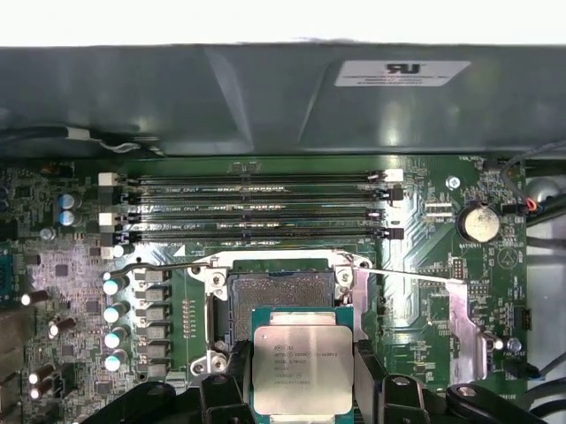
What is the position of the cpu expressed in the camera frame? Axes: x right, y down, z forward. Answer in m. 0.009, 0.066, 0.148
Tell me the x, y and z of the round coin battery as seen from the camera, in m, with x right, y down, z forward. 0.110, 0.004, 0.195
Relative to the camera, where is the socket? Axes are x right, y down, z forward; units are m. 0.000, 0.045, 0.194
